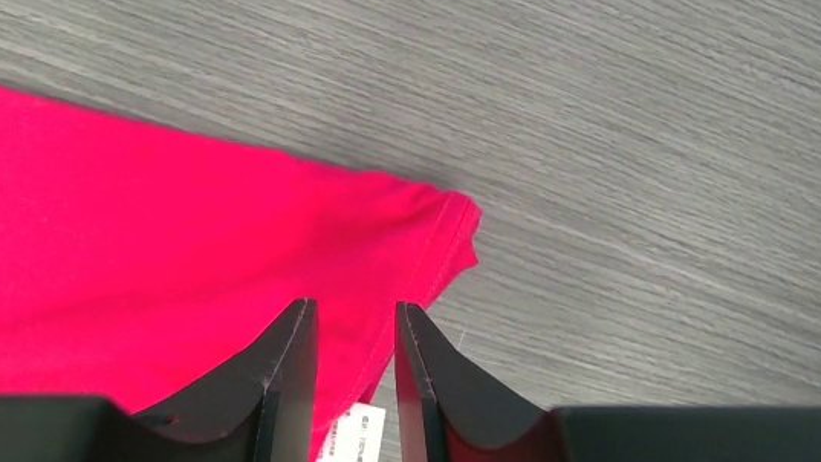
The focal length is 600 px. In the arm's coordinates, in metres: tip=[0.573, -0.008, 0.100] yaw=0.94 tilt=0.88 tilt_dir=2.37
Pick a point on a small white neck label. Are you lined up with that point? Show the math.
Small white neck label: pixel (350, 450)
Where the gripper would land if it went straight down: (325, 291)
Offset right in the picture ≈ 0.010 m
Offset up in the picture ≈ -0.062 m
Picture right, in the arm's axes = (cos(yaw), sin(yaw)) = (cos(0.94), sin(0.94)) = (0.590, 0.808)
Picture up, in the arm's axes = (-sin(yaw), cos(yaw)) = (-0.808, 0.590)
Move = offset right × picture right + offset up × picture up = 0.010 × (0.590, 0.808) + (-0.062) × (-0.808, 0.590) = (0.056, -0.028) m
Goal = tip + move = (0.573, -0.008) + (0.056, -0.028) = (0.629, -0.036) m
Length of the move = √(0.056² + (-0.028)²) = 0.063 m
Lined up (within 0.02 m)? 0.063 ≥ 0.02, so no
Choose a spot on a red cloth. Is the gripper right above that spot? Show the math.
Red cloth: pixel (64, 248)
Where the gripper would land if it went straight down: (325, 291)
Offset right in the picture ≈ -0.092 m
Offset up in the picture ≈ 0.016 m
Picture right, in the arm's axes = (cos(yaw), sin(yaw)) = (cos(0.94), sin(0.94)) = (0.590, 0.808)
Picture up, in the arm's axes = (-sin(yaw), cos(yaw)) = (-0.808, 0.590)
Move = offset right × picture right + offset up × picture up = -0.092 × (0.590, 0.808) + 0.016 × (-0.808, 0.590) = (-0.067, -0.065) m
Goal = tip + move = (0.573, -0.008) + (-0.067, -0.065) = (0.506, -0.073) m
Length of the move = √((-0.067)² + (-0.065)²) = 0.093 m
Lined up (within 0.02 m)? 0.093 ≥ 0.02, so no
